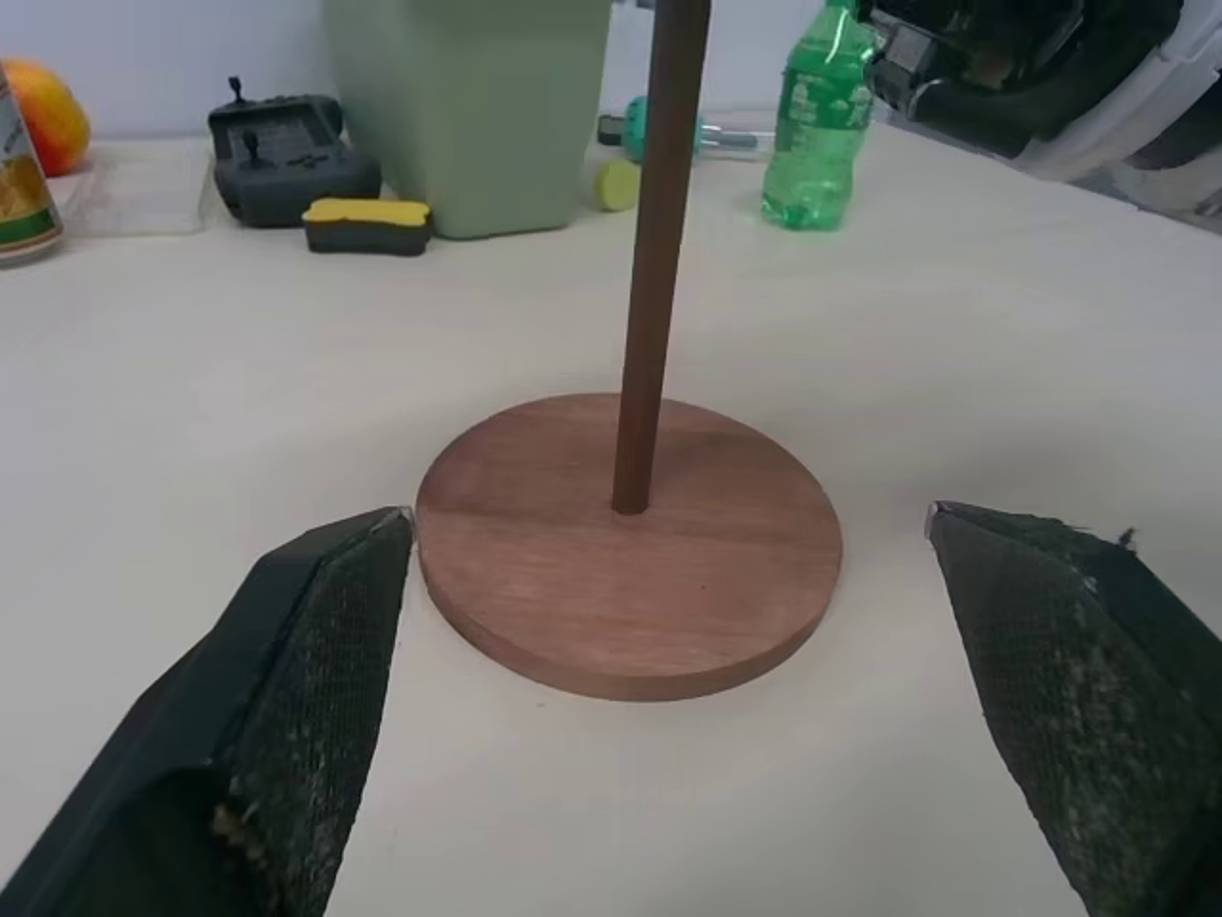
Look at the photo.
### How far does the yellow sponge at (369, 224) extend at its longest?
I make the yellow sponge at (369, 224) about 7.1 cm.

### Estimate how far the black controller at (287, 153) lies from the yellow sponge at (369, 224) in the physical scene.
approx 9.9 cm

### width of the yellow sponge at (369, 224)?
Something like 3.2 cm.

